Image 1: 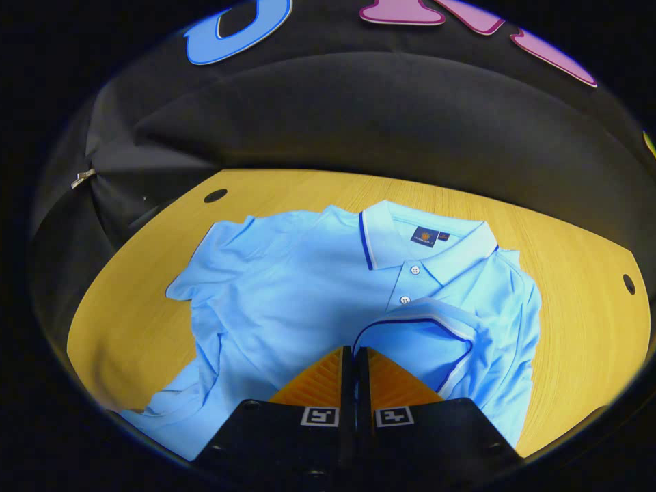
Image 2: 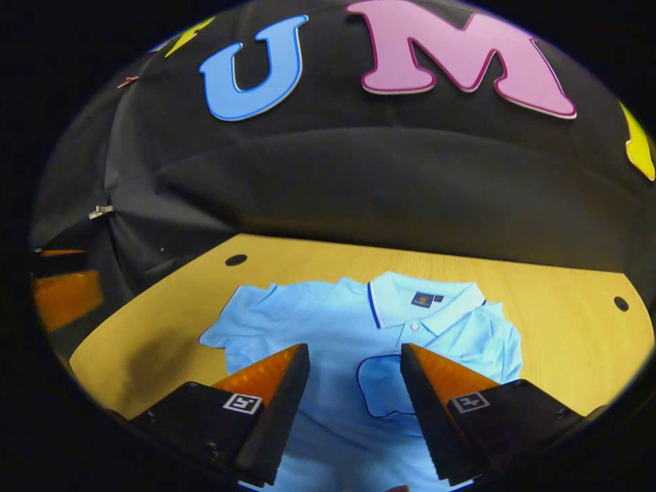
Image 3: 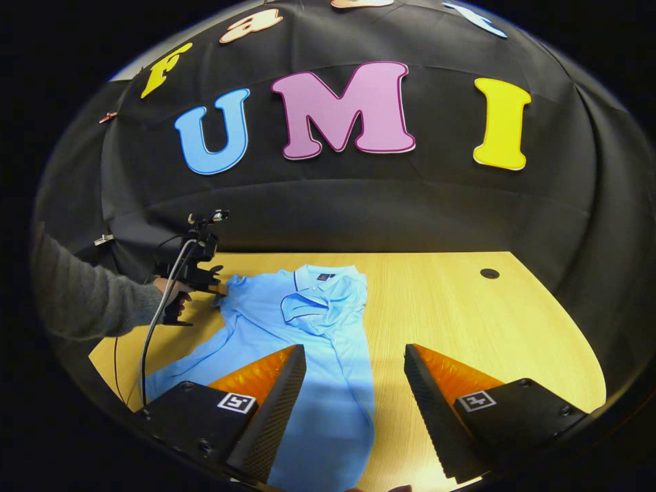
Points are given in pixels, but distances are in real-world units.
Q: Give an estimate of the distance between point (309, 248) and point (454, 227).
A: 452mm
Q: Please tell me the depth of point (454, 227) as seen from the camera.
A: 541mm
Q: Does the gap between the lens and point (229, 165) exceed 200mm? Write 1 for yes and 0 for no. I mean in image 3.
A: 1
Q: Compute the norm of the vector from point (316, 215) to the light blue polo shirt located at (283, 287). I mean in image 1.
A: 129mm
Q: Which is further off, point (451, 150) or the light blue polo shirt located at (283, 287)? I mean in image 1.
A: Point (451, 150)
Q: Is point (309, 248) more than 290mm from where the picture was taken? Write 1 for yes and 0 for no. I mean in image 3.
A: 1
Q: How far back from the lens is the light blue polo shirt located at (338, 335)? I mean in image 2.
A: 237mm
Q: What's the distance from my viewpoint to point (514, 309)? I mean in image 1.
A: 138mm
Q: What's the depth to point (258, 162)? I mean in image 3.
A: 564mm
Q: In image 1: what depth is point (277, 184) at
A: 393mm
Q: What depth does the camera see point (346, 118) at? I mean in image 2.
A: 300mm
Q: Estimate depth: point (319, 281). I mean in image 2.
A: 355mm
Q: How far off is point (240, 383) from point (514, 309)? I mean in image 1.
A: 249mm
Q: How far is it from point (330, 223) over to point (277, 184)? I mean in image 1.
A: 184mm
